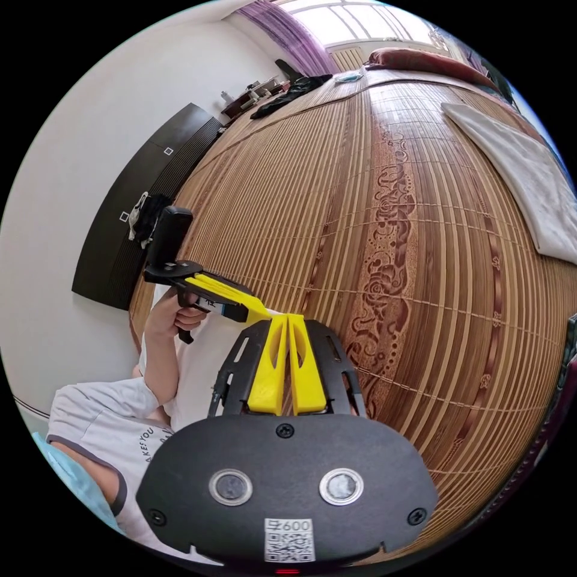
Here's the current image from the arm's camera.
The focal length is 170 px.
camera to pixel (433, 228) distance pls 13.3 cm
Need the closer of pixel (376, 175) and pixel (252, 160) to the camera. Pixel (376, 175)
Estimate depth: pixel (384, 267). 16.1 cm
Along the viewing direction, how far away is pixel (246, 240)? 32.7 cm
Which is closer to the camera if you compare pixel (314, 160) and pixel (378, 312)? Pixel (378, 312)
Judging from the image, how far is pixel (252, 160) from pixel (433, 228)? 57.1 cm
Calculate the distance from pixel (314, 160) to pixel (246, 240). 22.1 cm
